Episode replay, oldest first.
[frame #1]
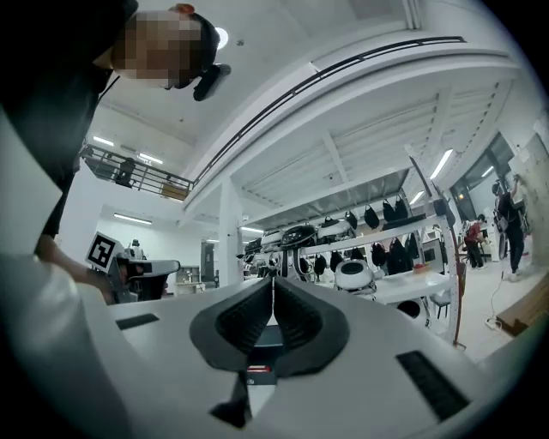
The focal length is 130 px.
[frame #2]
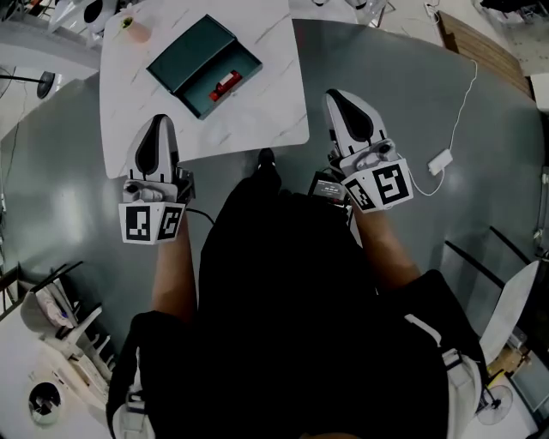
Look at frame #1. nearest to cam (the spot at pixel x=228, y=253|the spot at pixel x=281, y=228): the spot at pixel x=228, y=253
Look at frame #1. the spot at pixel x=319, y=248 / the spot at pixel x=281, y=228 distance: 3 feet
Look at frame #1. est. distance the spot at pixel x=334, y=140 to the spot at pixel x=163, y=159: 19 feet
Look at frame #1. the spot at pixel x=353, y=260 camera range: 3 feet
